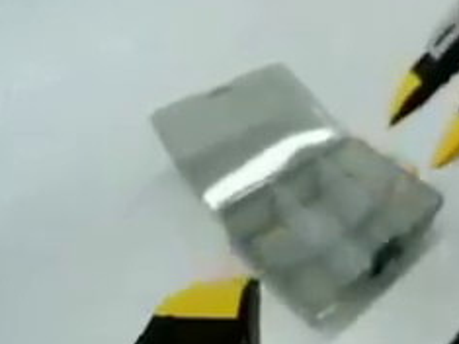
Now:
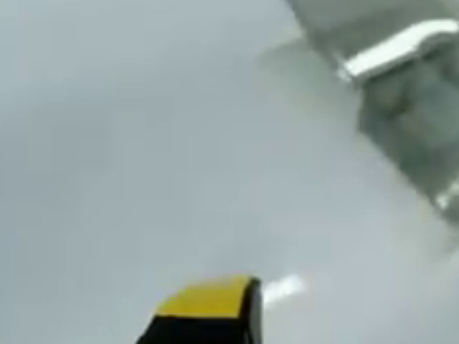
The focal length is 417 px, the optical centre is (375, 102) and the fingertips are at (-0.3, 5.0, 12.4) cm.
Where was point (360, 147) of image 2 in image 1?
[233, 265]
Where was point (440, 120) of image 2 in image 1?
[306, 233]
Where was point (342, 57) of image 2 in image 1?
[207, 184]
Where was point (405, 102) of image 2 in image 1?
[273, 219]
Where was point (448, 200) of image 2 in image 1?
[311, 308]
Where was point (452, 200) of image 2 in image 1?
[315, 308]
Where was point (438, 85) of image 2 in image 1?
[304, 198]
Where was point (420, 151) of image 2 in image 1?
[280, 268]
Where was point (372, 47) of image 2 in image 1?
[236, 171]
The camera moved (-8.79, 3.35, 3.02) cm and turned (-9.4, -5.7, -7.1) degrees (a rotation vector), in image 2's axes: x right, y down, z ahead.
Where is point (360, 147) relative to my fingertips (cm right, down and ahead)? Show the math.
In image 1: (233, 265)
Lens distortion: too large to triangulate
Estimated depth: about 32.0 cm
Right of the camera = (x - centre x) * depth / focal length = (360 - 375) * 32.0 / 417 = -1.2 cm
Down from the camera = (y - centre y) * depth / focal length = (147 - 102) * 32.0 / 417 = 3.5 cm
From the fingertips = (right, down, depth) - fingertips = (-1.2, 3.5, 32.0) - (-0.3, 5.0, 12.4) = (-0.9, -1.5, 19.6) cm
If I closed now, would that point be between the fingertips? no
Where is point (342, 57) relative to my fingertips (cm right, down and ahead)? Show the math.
In image 1: (207, 184)
Lens distortion: too large to triangulate
Estimated depth: about 31.7 cm
Right of the camera = (x - centre x) * depth / focal length = (342 - 375) * 31.7 / 417 = -2.5 cm
Down from the camera = (y - centre y) * depth / focal length = (57 - 102) * 31.7 / 417 = -3.4 cm
From the fingertips = (right, down, depth) - fingertips = (-2.5, -3.4, 31.7) - (-0.3, 5.0, 12.4) = (-2.2, -8.4, 19.3) cm
If I closed now, would that point be between the fingertips? no
